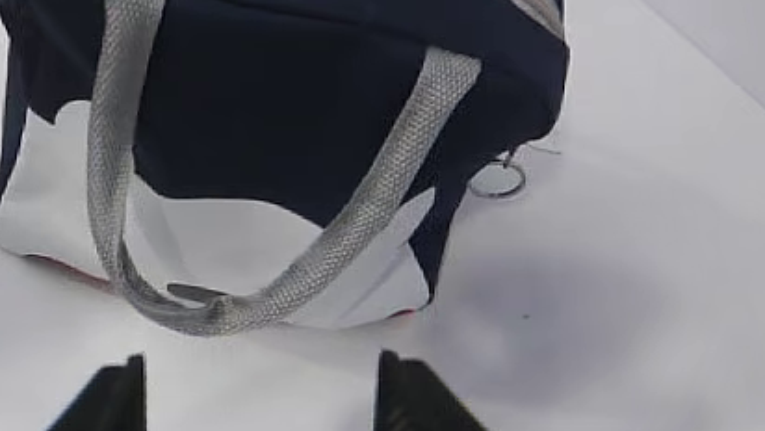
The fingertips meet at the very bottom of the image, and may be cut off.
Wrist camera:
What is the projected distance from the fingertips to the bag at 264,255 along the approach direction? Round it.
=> Approximately 25 centimetres.
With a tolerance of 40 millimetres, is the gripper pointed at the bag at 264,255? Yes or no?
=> No.
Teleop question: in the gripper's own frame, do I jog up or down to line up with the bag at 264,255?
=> Down.
